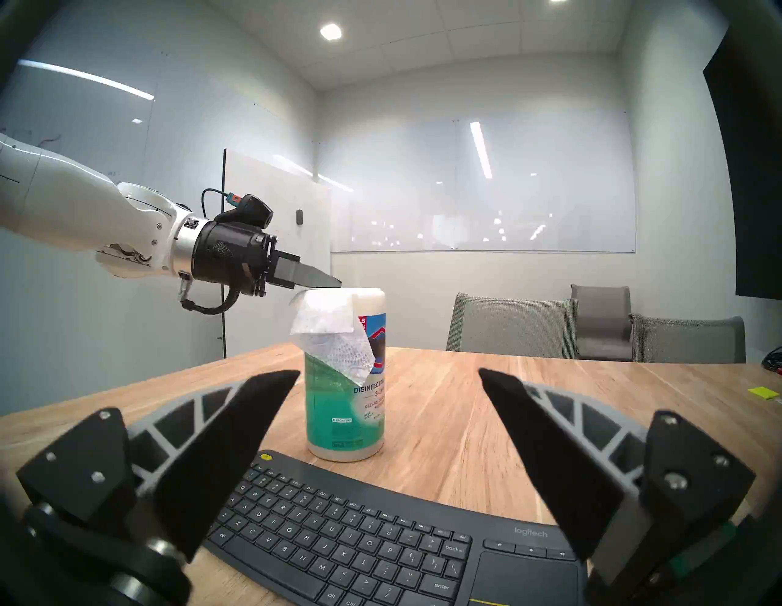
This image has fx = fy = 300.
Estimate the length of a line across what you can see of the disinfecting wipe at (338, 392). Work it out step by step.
Actual span ≈ 21.2 cm
Edges: (338, 288), (338, 461)
Span in the image = 461 - 288 = 173 px
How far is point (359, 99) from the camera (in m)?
2.96
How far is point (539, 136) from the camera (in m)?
2.34
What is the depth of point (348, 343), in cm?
32.1
